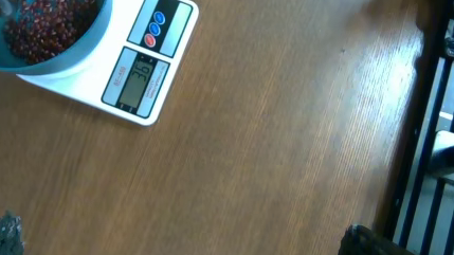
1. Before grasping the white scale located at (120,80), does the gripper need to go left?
yes
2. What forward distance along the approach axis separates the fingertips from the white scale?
28.4 centimetres
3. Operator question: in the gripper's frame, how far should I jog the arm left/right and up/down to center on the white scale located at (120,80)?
left: 7.2 centimetres, then down: 5.5 centimetres
